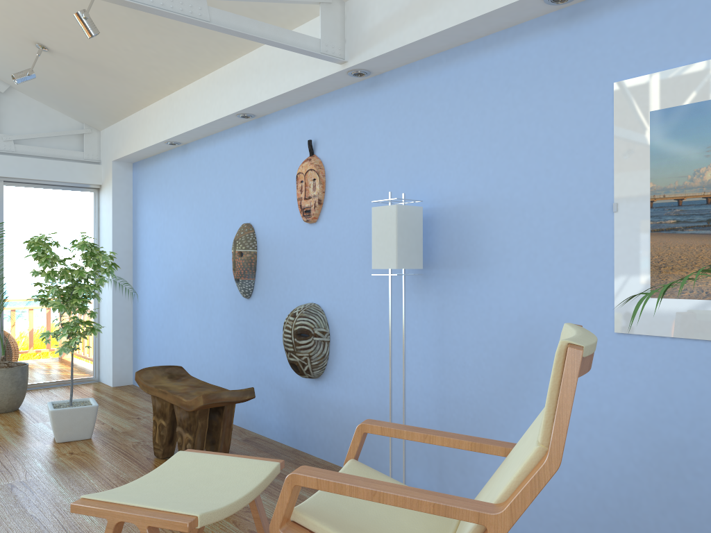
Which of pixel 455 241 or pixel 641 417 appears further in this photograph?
pixel 455 241

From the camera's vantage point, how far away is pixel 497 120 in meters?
2.73

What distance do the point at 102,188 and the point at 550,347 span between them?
511 centimetres

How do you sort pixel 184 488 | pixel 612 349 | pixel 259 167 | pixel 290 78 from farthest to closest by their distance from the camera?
pixel 259 167, pixel 290 78, pixel 612 349, pixel 184 488

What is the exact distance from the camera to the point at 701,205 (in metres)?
2.07

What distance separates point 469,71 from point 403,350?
4.44 feet

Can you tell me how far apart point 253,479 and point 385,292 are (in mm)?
1360

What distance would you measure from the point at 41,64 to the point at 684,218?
500cm

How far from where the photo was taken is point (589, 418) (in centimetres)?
239

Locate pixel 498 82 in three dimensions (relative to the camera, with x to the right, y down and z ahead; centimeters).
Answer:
(63, -81, 272)

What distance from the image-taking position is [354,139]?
3484 millimetres

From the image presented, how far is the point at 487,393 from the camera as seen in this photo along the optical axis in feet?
9.08

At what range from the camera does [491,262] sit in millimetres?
2752

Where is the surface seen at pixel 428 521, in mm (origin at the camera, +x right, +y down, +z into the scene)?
(231, 813, 1963)

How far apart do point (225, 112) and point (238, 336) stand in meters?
1.59

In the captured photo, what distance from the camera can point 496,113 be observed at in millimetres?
2733

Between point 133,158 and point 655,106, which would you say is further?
point 133,158

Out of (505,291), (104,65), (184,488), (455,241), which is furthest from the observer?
(104,65)

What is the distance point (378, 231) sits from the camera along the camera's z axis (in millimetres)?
2954

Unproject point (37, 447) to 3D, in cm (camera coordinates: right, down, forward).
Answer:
(-205, 117, 398)

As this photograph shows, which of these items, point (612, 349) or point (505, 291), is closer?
point (612, 349)

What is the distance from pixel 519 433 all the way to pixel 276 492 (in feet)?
4.29

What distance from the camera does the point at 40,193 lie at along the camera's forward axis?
597cm
